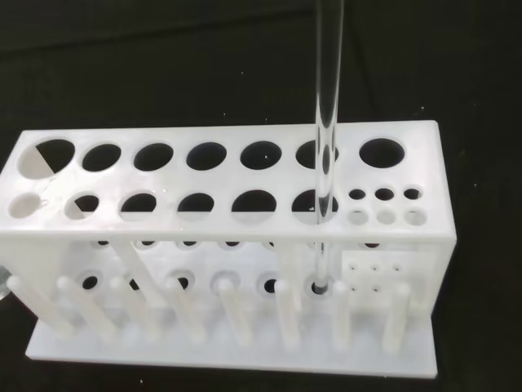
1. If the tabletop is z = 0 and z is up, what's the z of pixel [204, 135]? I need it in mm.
87 mm
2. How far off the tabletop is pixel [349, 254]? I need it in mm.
17 mm
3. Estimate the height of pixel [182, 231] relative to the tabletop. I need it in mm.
91 mm
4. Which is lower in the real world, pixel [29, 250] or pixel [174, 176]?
Pixel [29, 250]
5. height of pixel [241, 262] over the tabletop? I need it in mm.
0 mm
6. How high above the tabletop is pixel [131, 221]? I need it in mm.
89 mm
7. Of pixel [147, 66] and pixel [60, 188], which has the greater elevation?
Pixel [60, 188]
